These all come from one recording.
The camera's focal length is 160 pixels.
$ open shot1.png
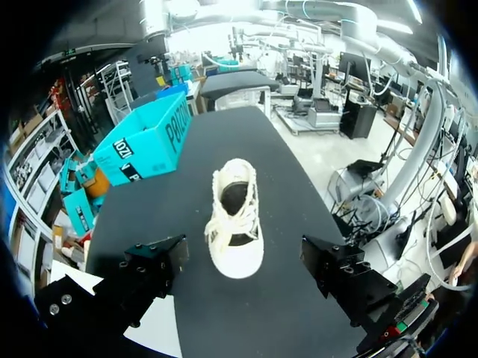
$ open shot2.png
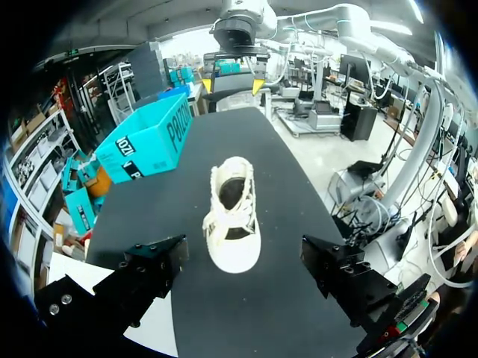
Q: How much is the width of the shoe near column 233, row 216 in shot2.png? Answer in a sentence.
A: To grasp the shoe near column 233, row 216 in shot2.png, the gripper must open about 8.9 centimeters.
